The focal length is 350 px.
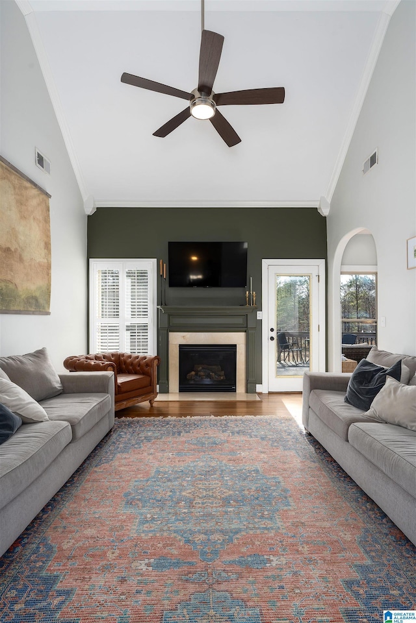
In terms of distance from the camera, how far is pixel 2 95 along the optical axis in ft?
10.6

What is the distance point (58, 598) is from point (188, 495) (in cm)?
101

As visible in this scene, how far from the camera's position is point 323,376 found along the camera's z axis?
140 inches

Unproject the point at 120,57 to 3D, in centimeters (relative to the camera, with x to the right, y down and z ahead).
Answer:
(-95, -275, 381)

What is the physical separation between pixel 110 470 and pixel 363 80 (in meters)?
4.77

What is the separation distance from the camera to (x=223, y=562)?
69.2 inches

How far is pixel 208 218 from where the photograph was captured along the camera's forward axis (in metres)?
5.60

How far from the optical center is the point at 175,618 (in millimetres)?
1430

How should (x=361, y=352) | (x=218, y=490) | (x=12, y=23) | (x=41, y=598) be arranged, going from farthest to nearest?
(x=361, y=352), (x=12, y=23), (x=218, y=490), (x=41, y=598)

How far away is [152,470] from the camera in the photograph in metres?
2.78

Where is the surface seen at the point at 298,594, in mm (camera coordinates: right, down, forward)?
(400, 1251, 1554)

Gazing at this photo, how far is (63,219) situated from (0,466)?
358 centimetres

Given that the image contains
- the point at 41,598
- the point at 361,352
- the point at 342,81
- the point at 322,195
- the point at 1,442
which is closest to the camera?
the point at 41,598

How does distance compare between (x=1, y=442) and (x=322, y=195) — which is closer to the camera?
(x=1, y=442)

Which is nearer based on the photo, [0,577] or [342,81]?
[0,577]

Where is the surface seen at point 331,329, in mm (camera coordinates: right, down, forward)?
(1889, 274, 5406)

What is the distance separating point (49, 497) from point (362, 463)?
2043mm

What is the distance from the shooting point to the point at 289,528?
204cm

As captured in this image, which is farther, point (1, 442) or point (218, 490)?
point (218, 490)

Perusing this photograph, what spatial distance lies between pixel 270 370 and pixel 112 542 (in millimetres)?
3996

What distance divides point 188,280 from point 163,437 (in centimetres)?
261

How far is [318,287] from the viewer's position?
558 centimetres

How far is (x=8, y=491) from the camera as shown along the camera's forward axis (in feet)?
5.63
